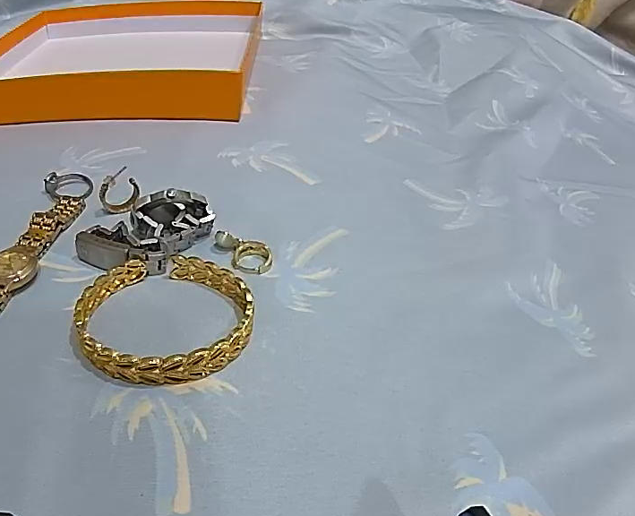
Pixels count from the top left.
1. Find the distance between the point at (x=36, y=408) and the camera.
~144 mm.
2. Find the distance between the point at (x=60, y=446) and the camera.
~135 mm.
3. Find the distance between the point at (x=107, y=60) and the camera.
~405 mm.
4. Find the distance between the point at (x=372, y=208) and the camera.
~255 mm.
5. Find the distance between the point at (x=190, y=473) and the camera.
~134 mm.
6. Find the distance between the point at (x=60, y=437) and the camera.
~137 mm.
